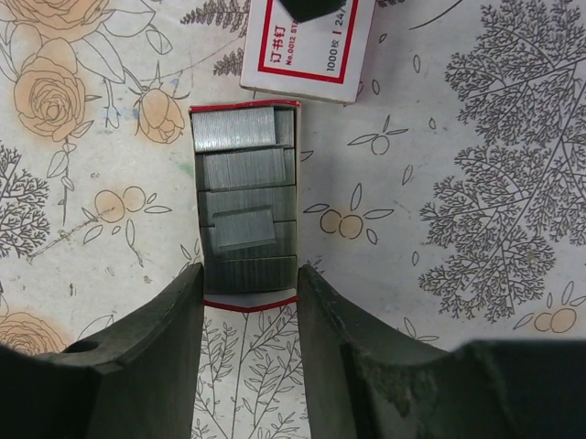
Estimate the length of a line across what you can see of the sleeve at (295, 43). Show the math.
Actual size ≈ 3.7 cm
Edges: (248, 37), (365, 52)
Size in the image = √((365 - 248)² + (52 - 37)²) = 118 px
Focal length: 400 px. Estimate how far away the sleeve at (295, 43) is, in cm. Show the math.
Distance = focal length × actual size / size in the image = 400 × 3.7 / 118 = 12.5 cm
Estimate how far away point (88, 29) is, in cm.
13.5
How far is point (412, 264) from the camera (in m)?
0.153
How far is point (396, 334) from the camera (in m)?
0.082
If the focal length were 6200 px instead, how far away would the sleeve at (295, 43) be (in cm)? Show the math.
Distance = focal length × actual size / size in the image = 6200 × 3.7 / 118 = 194.4 cm
